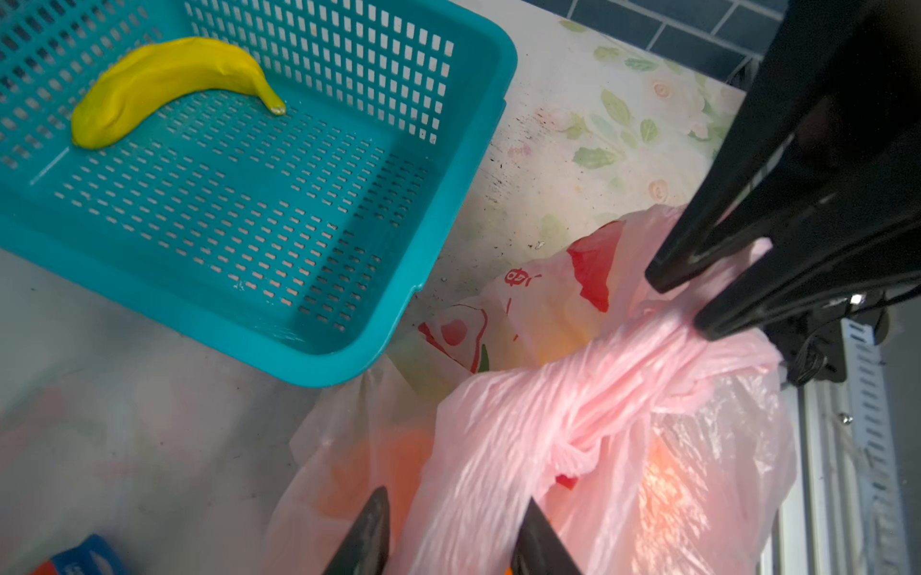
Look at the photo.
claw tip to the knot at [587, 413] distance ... 1.9 inches
